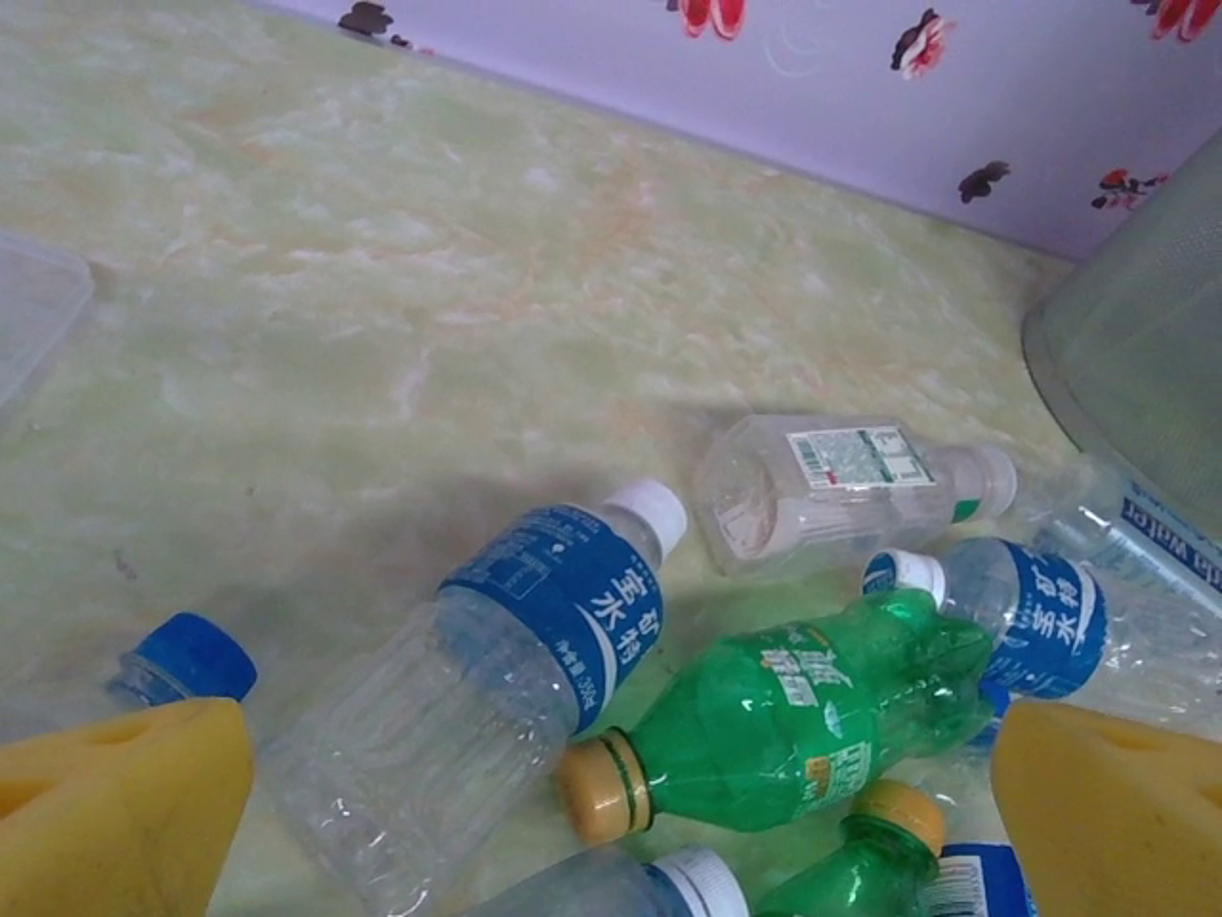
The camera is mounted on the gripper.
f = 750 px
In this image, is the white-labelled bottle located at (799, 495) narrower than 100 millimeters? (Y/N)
Y
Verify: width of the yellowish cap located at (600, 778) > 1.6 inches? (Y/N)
N
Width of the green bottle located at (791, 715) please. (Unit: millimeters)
56 millimeters
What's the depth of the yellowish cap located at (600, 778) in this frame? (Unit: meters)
0.222 meters
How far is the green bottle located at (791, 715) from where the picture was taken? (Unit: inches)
9.1 inches
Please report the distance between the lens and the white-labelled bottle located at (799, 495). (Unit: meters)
0.286 meters
